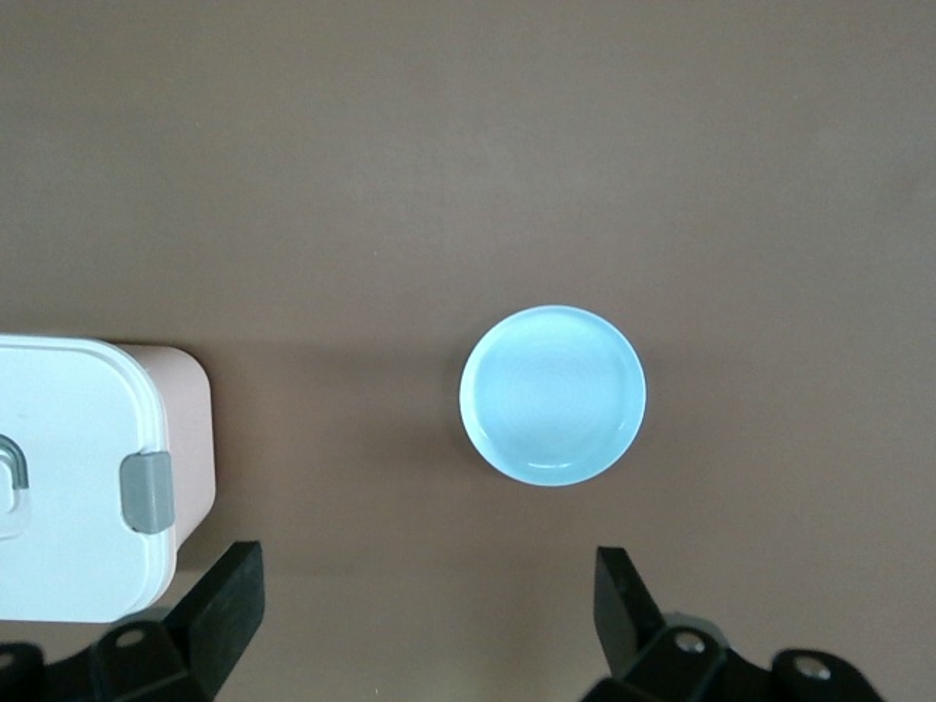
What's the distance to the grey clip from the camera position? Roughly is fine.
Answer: Along the camera's viewing axis, the grey clip is 439mm out.
